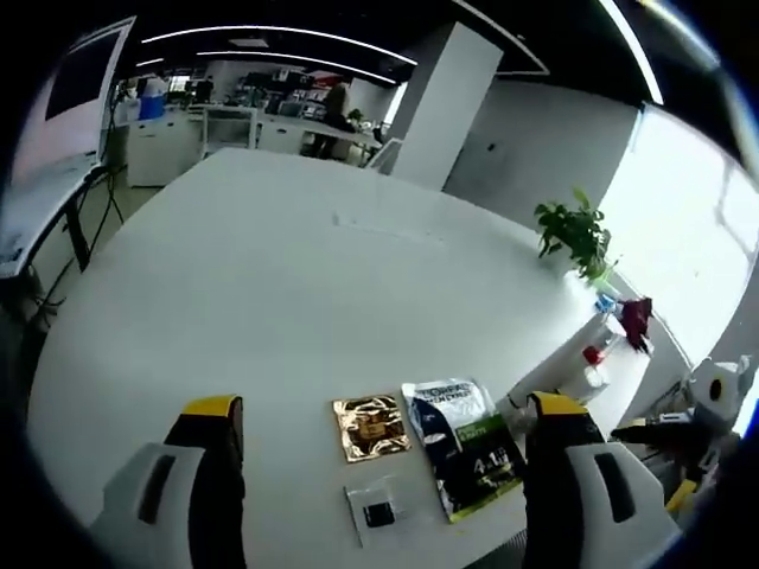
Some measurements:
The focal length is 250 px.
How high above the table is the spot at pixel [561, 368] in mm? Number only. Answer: 108
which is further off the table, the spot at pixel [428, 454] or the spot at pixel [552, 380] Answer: spot at pixel [552, 380]
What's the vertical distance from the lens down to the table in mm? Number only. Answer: 221
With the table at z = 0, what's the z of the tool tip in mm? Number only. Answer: 112
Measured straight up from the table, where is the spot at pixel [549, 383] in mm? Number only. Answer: 85
